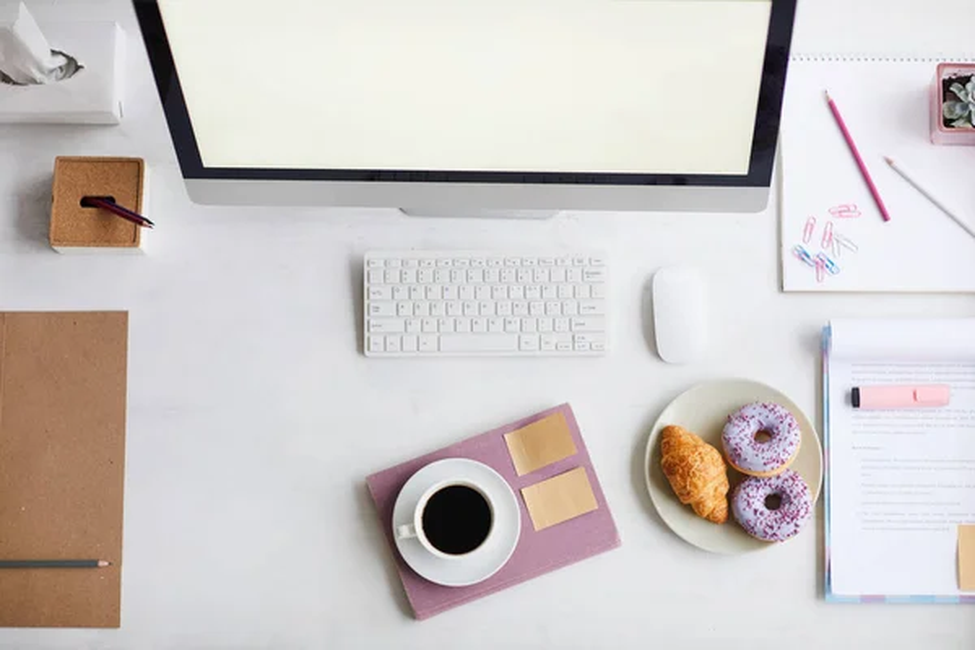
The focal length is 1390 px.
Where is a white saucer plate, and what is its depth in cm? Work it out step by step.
Pixel: (709, 428)
Edges: (684, 538), (758, 382)
Apparent size = sqrt((758 - 684)^2 + (538 - 382)^2) = 173 px
True size: about 19.7 cm
Distance from the camera = focal length * true size / apparent size = 1390 * 19.7 / 173 = 158.3 cm
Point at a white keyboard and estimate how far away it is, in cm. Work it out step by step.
Pixel: (485, 304)
Edges: (364, 301), (605, 304)
Apparent size = sqrt((605 - 364)^2 + (304 - 301)^2) = 241 px
True size: about 27.8 cm
Distance from the camera = focal length * true size / apparent size = 1390 * 27.8 / 241 = 160.3 cm
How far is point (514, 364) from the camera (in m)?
1.611
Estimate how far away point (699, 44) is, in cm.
132.4
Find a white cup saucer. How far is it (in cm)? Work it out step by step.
Pixel: (486, 550)
Edges: (450, 459), (470, 584)
Apparent size = sqrt((470 - 450)^2 + (584 - 459)^2) = 127 px
True size: about 14.1 cm
Distance from the camera = focal length * true size / apparent size = 1390 * 14.1 / 127 = 154.3 cm
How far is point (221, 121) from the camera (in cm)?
138.4
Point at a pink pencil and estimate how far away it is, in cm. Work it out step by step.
Pixel: (858, 158)
Edges: (826, 91), (888, 220)
Apparent size = sqrt((888 - 826)^2 + (220 - 91)^2) = 143 px
True size: about 16.6 cm
Distance from the camera = focal length * true size / apparent size = 1390 * 16.6 / 143 = 161.4 cm
